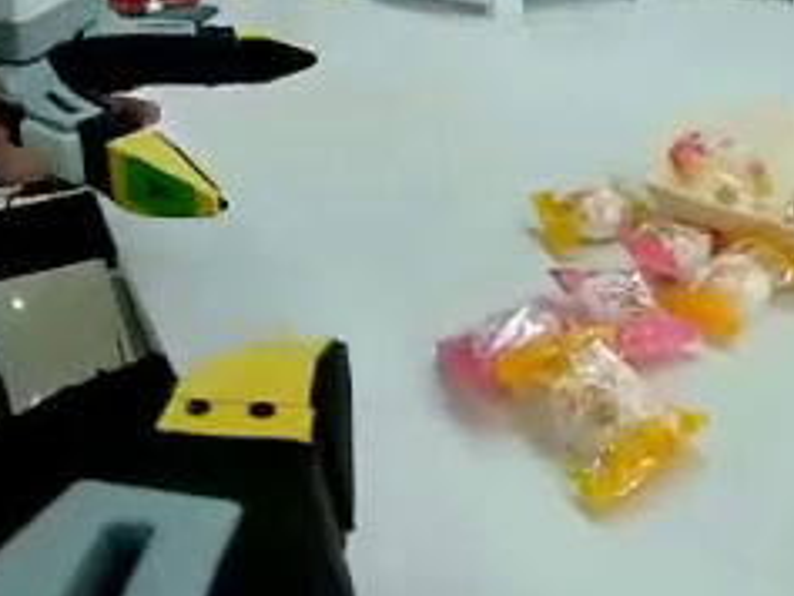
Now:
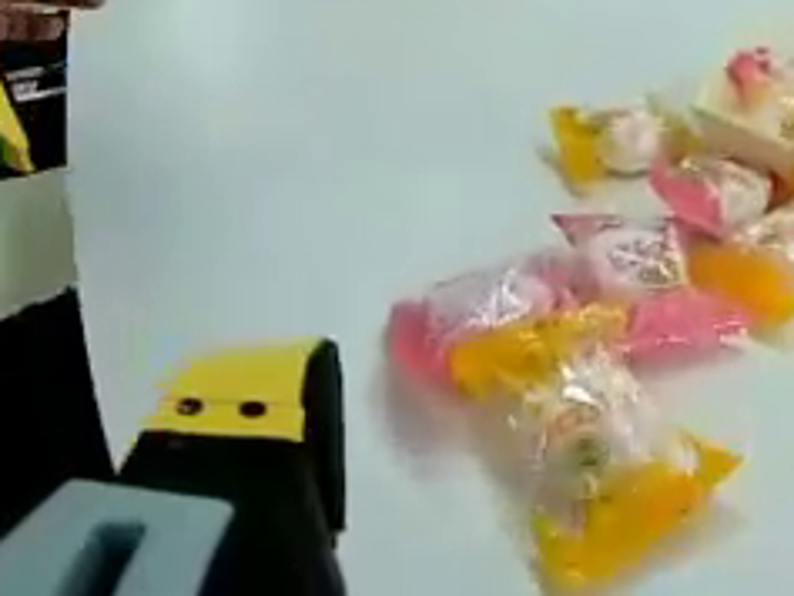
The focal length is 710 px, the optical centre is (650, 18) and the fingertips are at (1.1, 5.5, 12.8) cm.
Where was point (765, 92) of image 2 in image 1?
[701, 169]
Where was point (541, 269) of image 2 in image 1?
[547, 305]
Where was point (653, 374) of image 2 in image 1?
[641, 368]
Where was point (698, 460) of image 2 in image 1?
[678, 419]
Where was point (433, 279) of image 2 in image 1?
[466, 321]
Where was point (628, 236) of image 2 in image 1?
[608, 278]
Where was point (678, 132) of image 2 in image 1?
[635, 205]
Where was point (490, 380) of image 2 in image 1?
[525, 378]
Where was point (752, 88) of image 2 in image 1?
[690, 167]
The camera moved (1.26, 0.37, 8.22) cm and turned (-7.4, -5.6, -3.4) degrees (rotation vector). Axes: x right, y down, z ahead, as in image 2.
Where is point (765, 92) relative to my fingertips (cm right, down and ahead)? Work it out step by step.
Match in image 1: (701, 169)
Lens distortion: too large to triangulate
Depth by eye ≈ 32.4 cm
Right of the camera = (x - centre x) × depth / focal length = (765 - 650) × 32.4 / 710 = 5.2 cm
Down from the camera = (y - centre y) × depth / focal length = (92 - 18) × 32.4 / 710 = 3.4 cm
Offset = (right, down, depth) - fingertips = (5.2, 3.4, 32.4) - (1.1, 5.5, 12.8) = (4.1, -2.1, 19.6) cm
Would closing now pinch that exact spot? no
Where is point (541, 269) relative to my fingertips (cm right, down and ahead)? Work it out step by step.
Match in image 1: (547, 305)
Lens distortion: too large to triangulate
Depth by eye ≈ 20.1 cm
Right of the camera ≈ -3.3 cm
Down from the camera ≈ 7.5 cm
Offset = (right, down, depth) - fingertips = (-3.3, 7.5, 20.1) - (1.1, 5.5, 12.8) = (-4.4, 2.0, 7.3) cm
Would closing now pinch that exact spot? no
